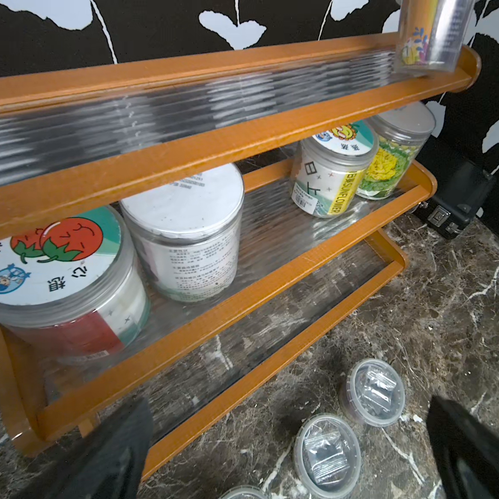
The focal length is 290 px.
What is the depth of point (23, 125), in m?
0.154
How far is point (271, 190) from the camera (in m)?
0.359
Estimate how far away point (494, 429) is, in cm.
40.5
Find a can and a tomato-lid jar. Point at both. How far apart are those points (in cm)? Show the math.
Can: pixel (333, 159), depth ≈ 28.5 cm
Tomato-lid jar: pixel (53, 279), depth ≈ 15.9 cm
Gap in the image plane ≈ 19.9 cm
Depth gap = 28.5 - 15.9 = 12.6 cm
Straight-line distance = sqrt(gap in the image plane^2 + depth gap^2) = sqrt(19.9^2 + 12.6^2) = 23.6 cm
